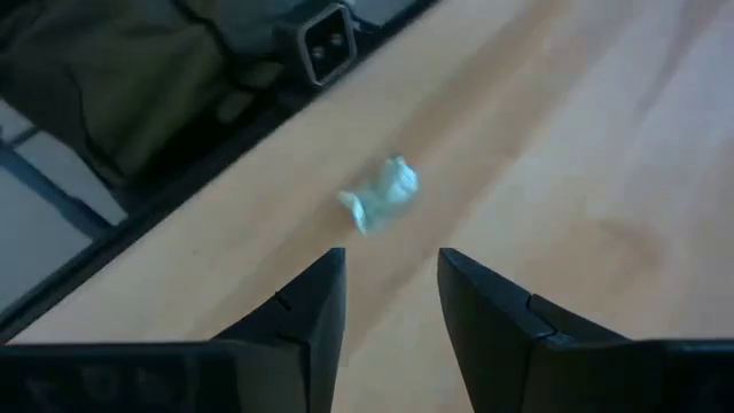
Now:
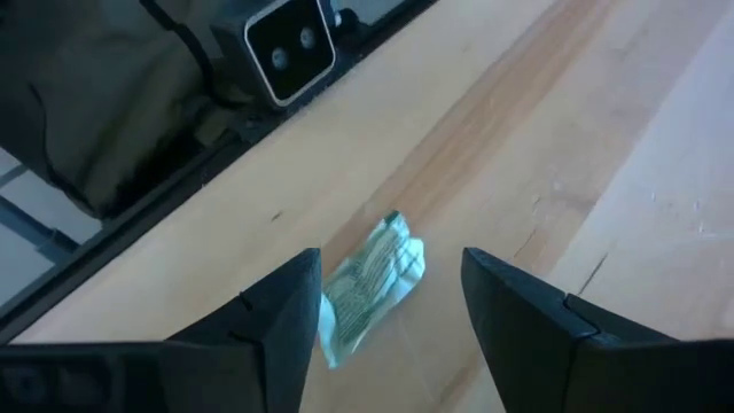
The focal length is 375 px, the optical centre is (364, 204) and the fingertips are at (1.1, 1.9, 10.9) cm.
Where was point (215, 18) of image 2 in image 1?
[276, 25]
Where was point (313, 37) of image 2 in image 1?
[342, 37]
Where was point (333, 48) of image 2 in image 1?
[352, 46]
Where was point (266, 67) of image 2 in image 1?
[311, 58]
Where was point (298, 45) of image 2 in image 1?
[330, 43]
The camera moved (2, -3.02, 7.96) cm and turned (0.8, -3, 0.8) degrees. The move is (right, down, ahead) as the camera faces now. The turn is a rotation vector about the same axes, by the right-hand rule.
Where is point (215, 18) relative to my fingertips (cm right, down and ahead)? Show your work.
Match in image 1: (276, 25)
Lens distortion: small
Corrected for the turn = (276, 25) rotated by (-0.8, 3, -0.8) degrees = (295, 34)
Parallax in x = 295 - 215 = 80 px
Pixels from centre = 295 - 364 = -69 px
Depth = (focal length * move right - pixels from centre * move ahead) / parallax = (375 * 2 - (-69) * 7.96) / 80 = (750 - (-549.24)) / 80 = 1299.24 / 80 = 16.2 cm
Right of the camera = (x - centre x) * depth / focal length = (215 - 364) * 16.2 / 375 = -6.4 cm
Down from the camera = (y - centre y) * depth / focal length = (18 - 204) * 16.2 / 375 = -8.0 cm
From the fingertips = (right, down, depth) - fingertips = (-6.4, -8.0, 16.2) - (1.1, 1.9, 10.9) = (-7.5, -9.9, 5.3) cm
Between the fingers? no
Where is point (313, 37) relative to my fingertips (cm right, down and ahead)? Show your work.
Match in image 1: (342, 37)
Lens distortion: small
Corrected for the turn = (342, 37) rotated by (-0.8, 3, -0.8) degrees = (359, 44)
Parallax in x = 359 - 313 = 46 px
Pixels from centre = 359 - 364 = -5 px
Depth = (focal length * move right - pixels from centre * move ahead) / parallax = (375 * 2 - (-5) * 7.96) / 46 = (750 - (-39.8)) / 46 = 789.8 / 46 = 17.2 cm
Right of the camera = (x - centre x) * depth / focal length = (313 - 364) * 17.2 / 375 = -2.3 cm
Down from the camera = (y - centre y) * depth / focal length = (37 - 204) * 17.2 / 375 = -7.7 cm
From the fingertips = (right, down, depth) - fingertips = (-2.3, -7.7, 17.2) - (1.1, 1.9, 10.9) = (-3.4, -9.6, 6.3) cm
Between the fingers? no
